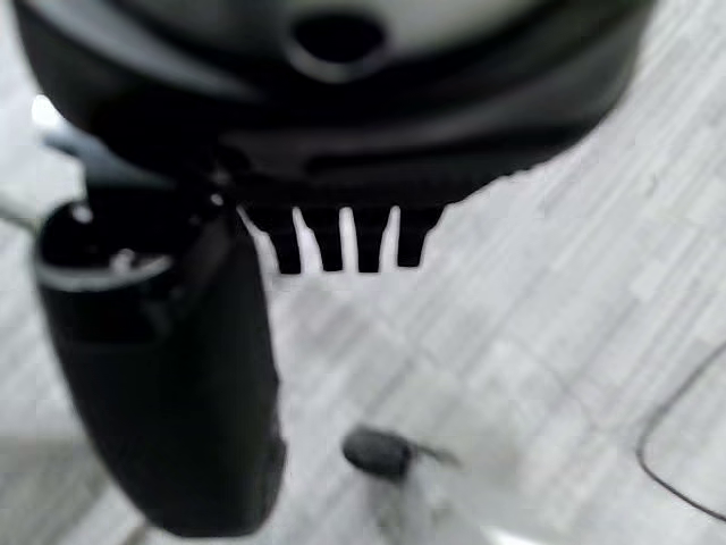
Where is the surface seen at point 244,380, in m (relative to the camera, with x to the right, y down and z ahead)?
(-0.026, 0.021, 0.075)

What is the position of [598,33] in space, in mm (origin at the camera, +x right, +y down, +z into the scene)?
(34, -36, 49)

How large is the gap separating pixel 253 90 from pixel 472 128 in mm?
35

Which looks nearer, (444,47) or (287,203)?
(444,47)

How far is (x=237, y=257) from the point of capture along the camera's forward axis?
0.231ft

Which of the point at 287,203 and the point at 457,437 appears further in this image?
the point at 457,437

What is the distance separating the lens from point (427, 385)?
61.3 cm

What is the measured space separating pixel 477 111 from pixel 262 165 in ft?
0.122

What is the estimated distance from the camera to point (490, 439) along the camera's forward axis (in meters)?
0.578

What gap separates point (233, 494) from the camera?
82 millimetres

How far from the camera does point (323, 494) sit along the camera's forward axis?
59.4cm

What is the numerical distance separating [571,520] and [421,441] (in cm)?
25.5

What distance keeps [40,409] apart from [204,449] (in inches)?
34.71

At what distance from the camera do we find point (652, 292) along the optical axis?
61.8 cm

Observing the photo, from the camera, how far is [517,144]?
60 millimetres

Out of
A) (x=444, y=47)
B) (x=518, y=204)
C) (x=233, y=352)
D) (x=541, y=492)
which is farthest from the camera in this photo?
(x=518, y=204)

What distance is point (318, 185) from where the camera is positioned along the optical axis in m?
0.068

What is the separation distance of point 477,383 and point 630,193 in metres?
0.481

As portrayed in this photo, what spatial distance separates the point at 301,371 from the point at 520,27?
2.161 ft

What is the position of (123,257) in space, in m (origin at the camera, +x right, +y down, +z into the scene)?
(-0.042, -0.005, 0.061)

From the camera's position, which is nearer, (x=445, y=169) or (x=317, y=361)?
(x=445, y=169)

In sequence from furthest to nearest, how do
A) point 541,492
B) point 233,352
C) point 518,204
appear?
point 518,204 > point 541,492 > point 233,352

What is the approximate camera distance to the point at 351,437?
58.6 centimetres
